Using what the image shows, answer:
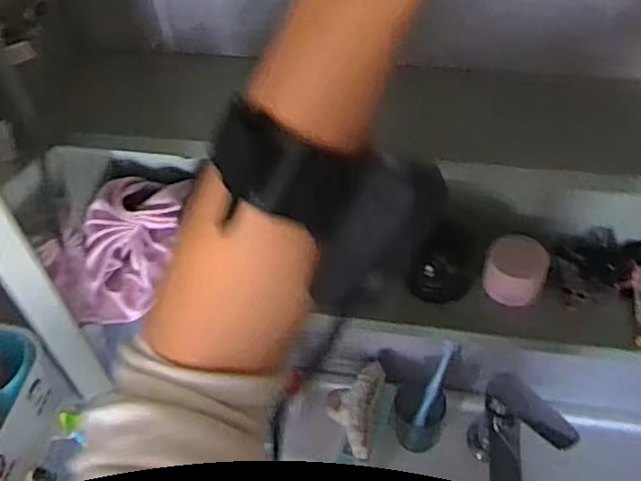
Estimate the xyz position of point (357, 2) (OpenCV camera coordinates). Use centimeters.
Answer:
(1.3, -8.7, 24.3)

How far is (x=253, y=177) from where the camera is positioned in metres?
0.27

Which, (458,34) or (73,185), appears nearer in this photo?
(458,34)

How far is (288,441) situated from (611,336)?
425 mm

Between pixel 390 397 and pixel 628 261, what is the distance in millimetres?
365

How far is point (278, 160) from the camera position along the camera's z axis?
0.864 feet

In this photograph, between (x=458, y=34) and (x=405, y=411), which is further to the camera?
(x=405, y=411)

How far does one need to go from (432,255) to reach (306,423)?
1.215 ft

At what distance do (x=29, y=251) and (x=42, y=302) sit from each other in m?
0.03

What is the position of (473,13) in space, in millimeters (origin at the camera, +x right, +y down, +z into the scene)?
(110, -164, 479)

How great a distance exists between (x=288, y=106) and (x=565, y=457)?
0.74 m

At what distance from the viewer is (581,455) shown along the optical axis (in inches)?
32.70

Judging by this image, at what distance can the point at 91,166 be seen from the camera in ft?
2.04

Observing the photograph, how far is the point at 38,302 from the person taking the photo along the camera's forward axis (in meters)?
0.32

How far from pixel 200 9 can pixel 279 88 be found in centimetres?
29.1

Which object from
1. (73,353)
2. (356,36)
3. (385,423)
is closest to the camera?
(356,36)

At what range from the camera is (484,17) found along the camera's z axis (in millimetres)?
480

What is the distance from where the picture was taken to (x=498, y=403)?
2.464 feet

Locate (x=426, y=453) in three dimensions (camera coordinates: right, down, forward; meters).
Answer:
(0.134, 0.270, 0.849)

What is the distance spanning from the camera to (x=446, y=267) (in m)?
0.57

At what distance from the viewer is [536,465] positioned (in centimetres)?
85.3

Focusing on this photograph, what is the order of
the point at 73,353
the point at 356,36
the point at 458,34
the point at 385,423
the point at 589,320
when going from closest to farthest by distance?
the point at 356,36, the point at 73,353, the point at 458,34, the point at 589,320, the point at 385,423

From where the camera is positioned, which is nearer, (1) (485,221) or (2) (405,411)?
(1) (485,221)
